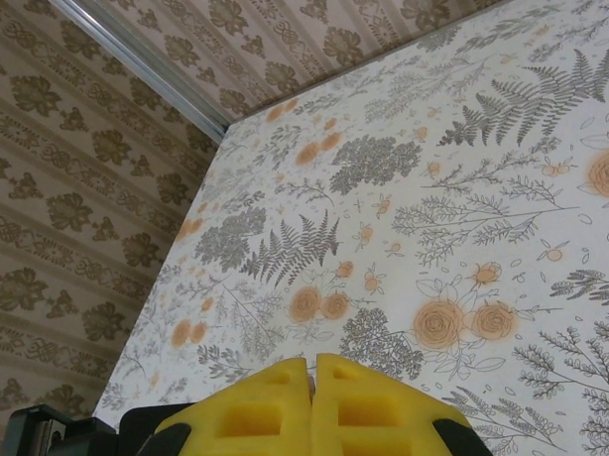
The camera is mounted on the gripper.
Taking depth into account, the surface at <209, 245> and the surface at <549, 225> are 18.0 in apart.
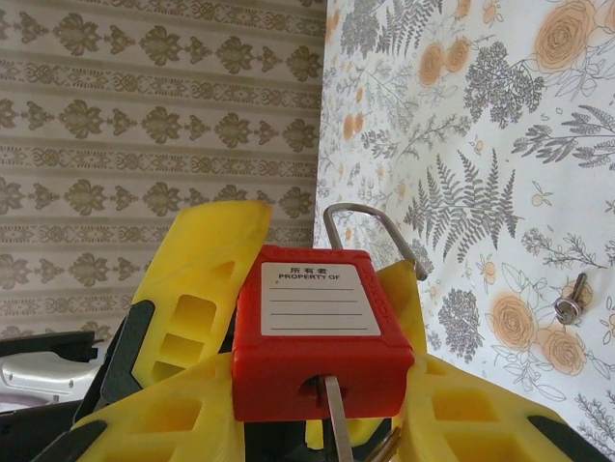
Taking depth into account, the surface at <454, 281> and the surface at <193, 93> are 23.7 in apart.
